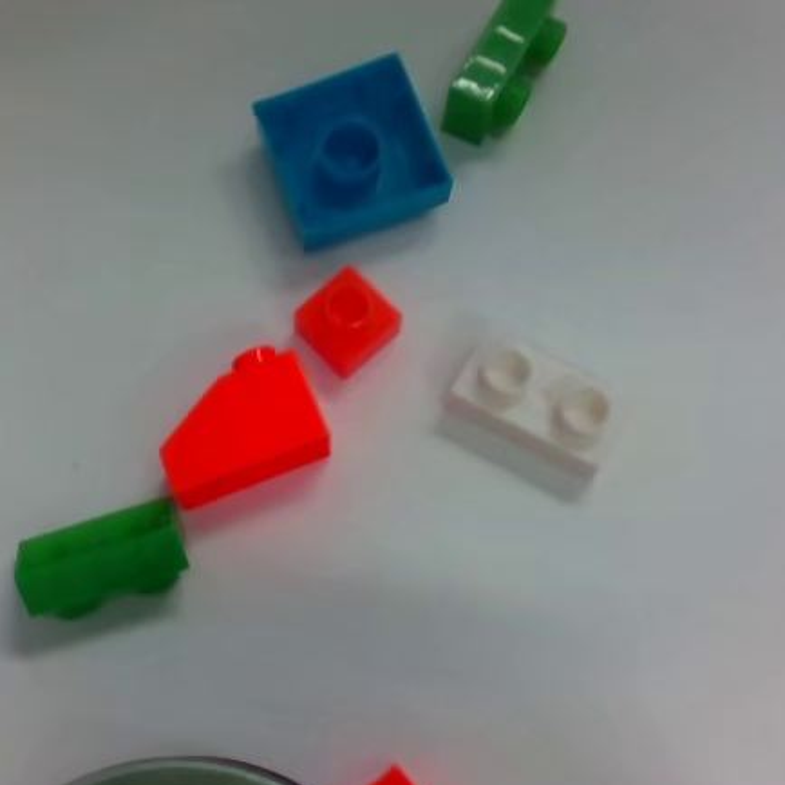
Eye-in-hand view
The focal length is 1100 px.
(1) I want a half-size crop that excludes the red wedge block at (x=243, y=433). Which half do I discard, right or left?
Solution: left
(2) Measuring in pixels up from the bottom edge of the photo, is the blue square block at (x=353, y=149) at a lesser height than the red wedge block at (x=243, y=433)?
Solution: no
(3) If the picture loses rows of pixels from its bottom, does the red wedge block at (x=243, y=433) outlast the blue square block at (x=353, y=149)?
Solution: no
